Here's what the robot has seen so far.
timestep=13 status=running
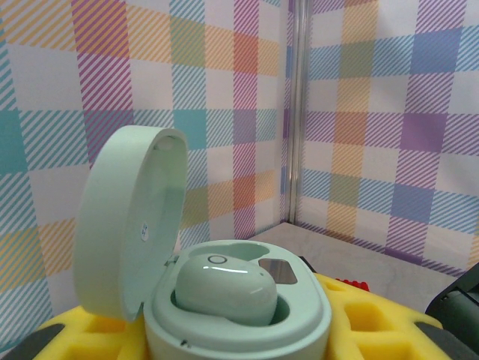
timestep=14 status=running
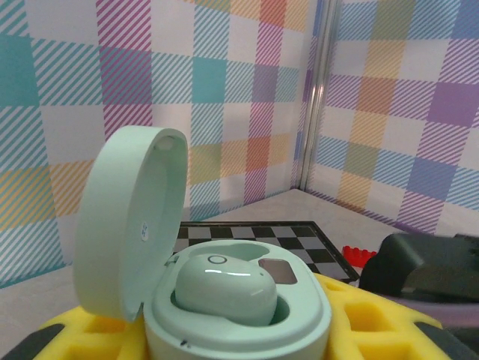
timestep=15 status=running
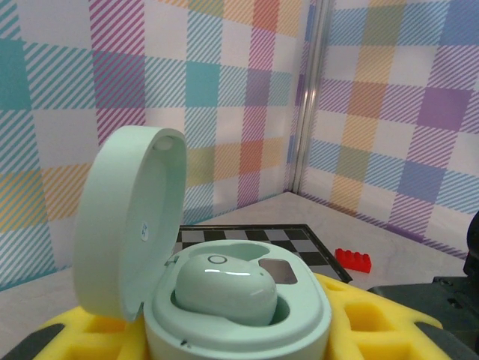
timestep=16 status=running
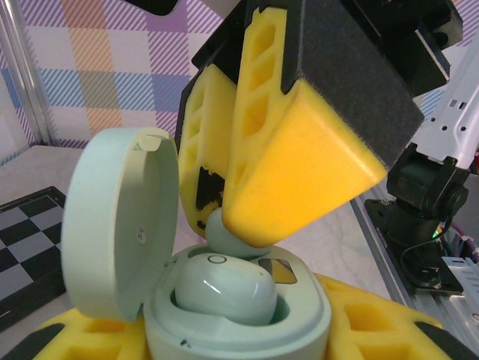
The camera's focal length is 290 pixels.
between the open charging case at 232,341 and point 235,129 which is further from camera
point 235,129
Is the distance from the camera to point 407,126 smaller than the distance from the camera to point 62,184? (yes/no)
Yes
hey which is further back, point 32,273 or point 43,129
point 43,129
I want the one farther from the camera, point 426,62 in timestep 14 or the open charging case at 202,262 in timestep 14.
point 426,62 in timestep 14
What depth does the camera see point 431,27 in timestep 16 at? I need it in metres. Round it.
0.10
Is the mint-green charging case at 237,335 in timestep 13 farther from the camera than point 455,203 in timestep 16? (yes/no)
No
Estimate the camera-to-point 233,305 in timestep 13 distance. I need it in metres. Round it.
0.06
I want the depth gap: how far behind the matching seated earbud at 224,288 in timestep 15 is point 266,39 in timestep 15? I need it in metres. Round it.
0.64
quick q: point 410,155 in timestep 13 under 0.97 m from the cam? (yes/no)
Yes
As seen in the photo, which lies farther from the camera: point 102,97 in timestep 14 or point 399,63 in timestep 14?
point 399,63 in timestep 14
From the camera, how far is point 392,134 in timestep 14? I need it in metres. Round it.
0.75
